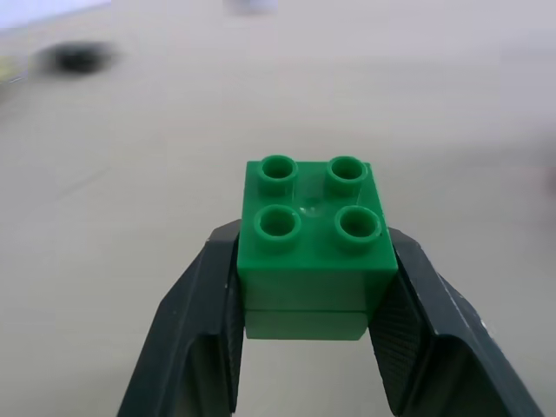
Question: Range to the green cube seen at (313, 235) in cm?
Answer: 7.2cm

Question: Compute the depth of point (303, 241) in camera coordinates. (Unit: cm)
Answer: 7.1cm

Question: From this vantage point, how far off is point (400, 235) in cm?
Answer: 8.3cm

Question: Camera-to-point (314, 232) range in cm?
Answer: 7.3cm

